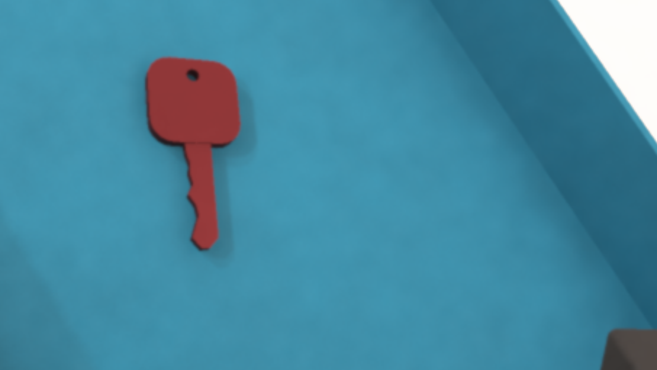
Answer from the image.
| axial distance tip to the key | 0.11 meters |
| the tray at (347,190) approach-axis distance ahead of gripper | 0.12 meters |
| the surface at (42,247) along-axis offset from the gripper tips | 0.07 meters |
| left-right and up-down from the tool axis to the key | 0.03 meters left, 0.00 meters up |
